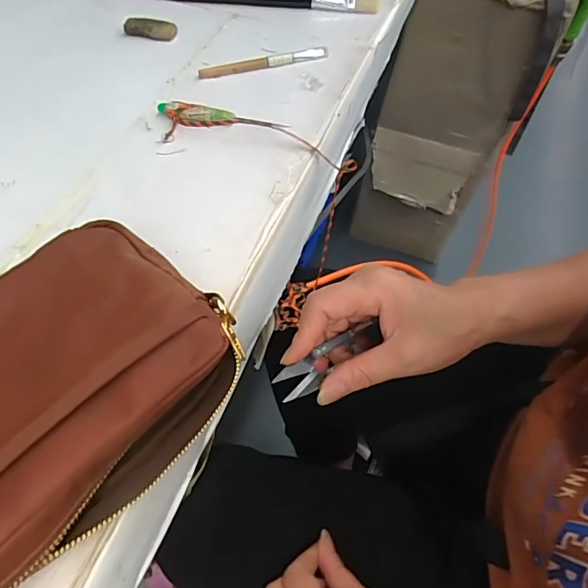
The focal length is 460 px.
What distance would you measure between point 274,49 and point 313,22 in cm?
7.3

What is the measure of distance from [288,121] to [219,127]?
0.061 meters

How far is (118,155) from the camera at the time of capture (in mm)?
378

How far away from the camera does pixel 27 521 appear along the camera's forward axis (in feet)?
0.616

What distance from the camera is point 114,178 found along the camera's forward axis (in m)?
0.366

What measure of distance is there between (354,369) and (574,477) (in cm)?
14.0

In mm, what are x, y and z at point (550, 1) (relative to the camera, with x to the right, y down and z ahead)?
(387, -443, 703)

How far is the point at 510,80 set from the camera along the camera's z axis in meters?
0.830

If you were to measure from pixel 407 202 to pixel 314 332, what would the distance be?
34.38 inches

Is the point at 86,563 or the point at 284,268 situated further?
the point at 284,268

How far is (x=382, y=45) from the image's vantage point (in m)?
0.487

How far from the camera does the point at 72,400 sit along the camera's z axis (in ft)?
0.662

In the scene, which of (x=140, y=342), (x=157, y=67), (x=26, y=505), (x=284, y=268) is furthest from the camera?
(x=157, y=67)

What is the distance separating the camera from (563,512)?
263 mm

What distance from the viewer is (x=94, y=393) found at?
20.6 cm

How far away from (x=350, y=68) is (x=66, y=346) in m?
0.380

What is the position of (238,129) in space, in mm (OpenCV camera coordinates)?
(-46, -138, 383)

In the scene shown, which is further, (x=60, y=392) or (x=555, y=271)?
(x=555, y=271)

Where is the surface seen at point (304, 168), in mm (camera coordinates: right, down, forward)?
(8, -103, 376)

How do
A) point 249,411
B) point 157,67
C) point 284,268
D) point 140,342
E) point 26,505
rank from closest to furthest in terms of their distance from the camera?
point 26,505, point 140,342, point 284,268, point 157,67, point 249,411

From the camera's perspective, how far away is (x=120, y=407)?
0.684 ft

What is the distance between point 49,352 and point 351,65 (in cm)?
39.0

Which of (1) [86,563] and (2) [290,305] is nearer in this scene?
(1) [86,563]
